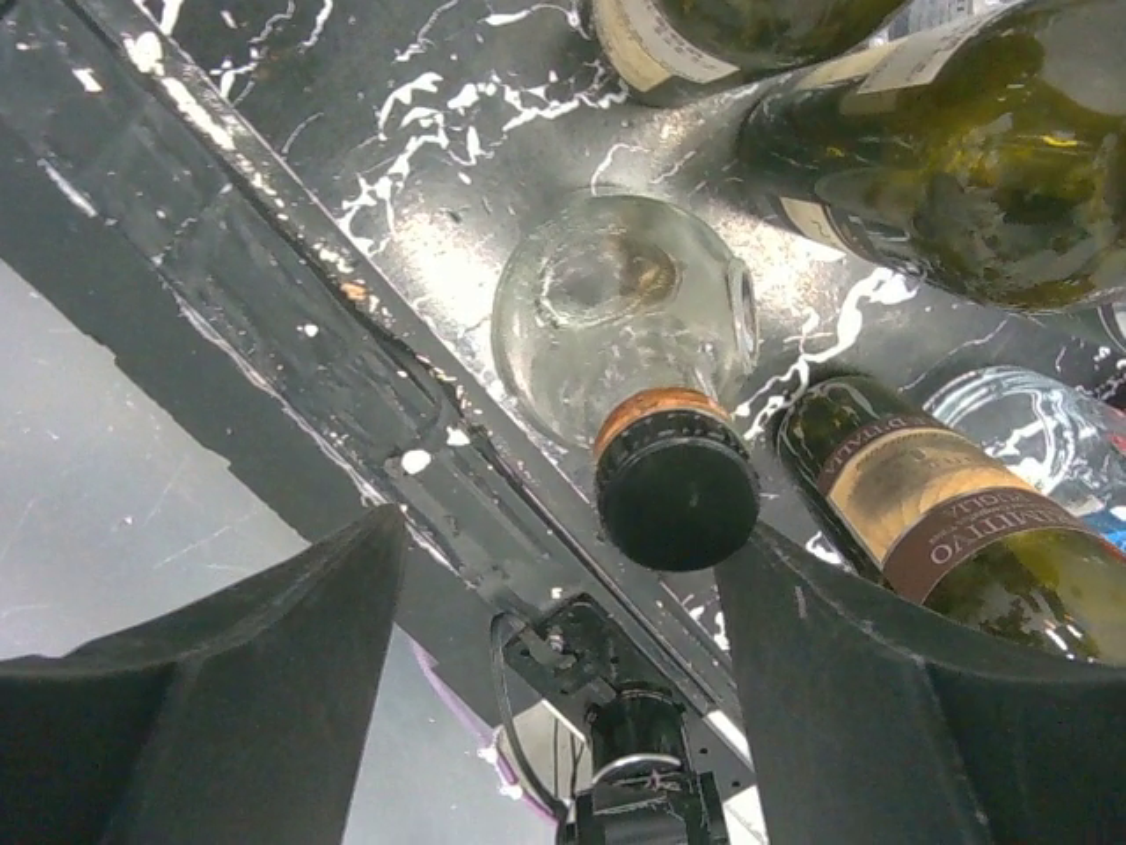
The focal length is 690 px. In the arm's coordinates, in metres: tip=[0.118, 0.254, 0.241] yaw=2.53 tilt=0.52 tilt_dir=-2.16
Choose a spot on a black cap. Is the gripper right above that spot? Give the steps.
Black cap: pixel (674, 483)
Where the gripper would land: (564, 319)
Error right in the image ≈ 0.020 m
Error up in the image ≈ 0.020 m (measured parallel to the ground, though from here the point appears below the landing spot)
Image right, in the arm's axes = (cos(yaw), sin(yaw)) = (cos(2.53), sin(2.53)) = (-0.819, 0.574)
Image up, in the arm's axes = (-sin(yaw), cos(yaw)) = (-0.574, -0.819)
Move = error right × image right + error up × image up = 0.020 × (-0.819, 0.574) + 0.020 × (-0.574, -0.819) = (-0.028, -0.005) m
New position = tip + move = (0.118, 0.254) + (-0.028, -0.005) = (0.090, 0.249) m
Distance to move = √((-0.028)² + (-0.005)²) = 0.028 m
Lined up (within 0.02 m)? 0.028 ≥ 0.02, so no
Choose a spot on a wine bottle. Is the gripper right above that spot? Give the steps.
Wine bottle: pixel (678, 51)
Where the gripper would land: (564, 319)
Error right in the image ≈ 0.029 m
Error up in the image ≈ 0.101 m
Image right, in the arm's axes = (cos(yaw), sin(yaw)) = (cos(2.53), sin(2.53)) = (-0.819, 0.574)
Image up, in the arm's axes = (-sin(yaw), cos(yaw)) = (-0.574, -0.819)
Move = error right × image right + error up × image up = 0.029 × (-0.819, 0.574) + 0.101 × (-0.574, -0.819) = (-0.082, -0.066) m
New position = tip + move = (0.118, 0.254) + (-0.082, -0.066) = (0.036, 0.188) m
Distance to move = √((-0.082)² + (-0.066)²) = 0.105 m
Lined up (within 0.02 m)? 0.105 ≥ 0.02, so no
